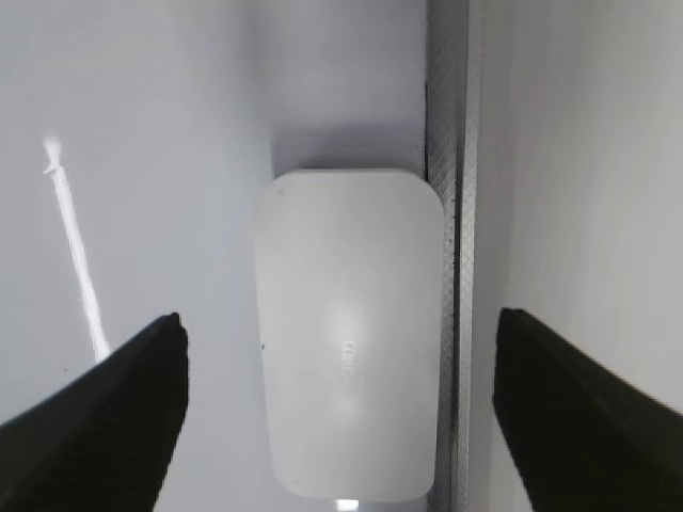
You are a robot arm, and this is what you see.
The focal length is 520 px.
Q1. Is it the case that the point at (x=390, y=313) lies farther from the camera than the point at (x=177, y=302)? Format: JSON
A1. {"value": false}

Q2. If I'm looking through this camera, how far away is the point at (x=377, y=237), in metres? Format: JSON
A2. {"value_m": 0.185}

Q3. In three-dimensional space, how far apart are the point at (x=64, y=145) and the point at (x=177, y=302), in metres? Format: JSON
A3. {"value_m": 0.079}

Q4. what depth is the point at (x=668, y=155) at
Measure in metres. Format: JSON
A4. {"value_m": 0.188}

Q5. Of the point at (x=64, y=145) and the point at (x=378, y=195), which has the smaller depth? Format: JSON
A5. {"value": "point at (x=378, y=195)"}

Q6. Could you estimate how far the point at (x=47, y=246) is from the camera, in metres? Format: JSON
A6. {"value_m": 0.229}

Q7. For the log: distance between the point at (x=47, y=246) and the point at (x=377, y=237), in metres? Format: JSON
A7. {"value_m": 0.147}

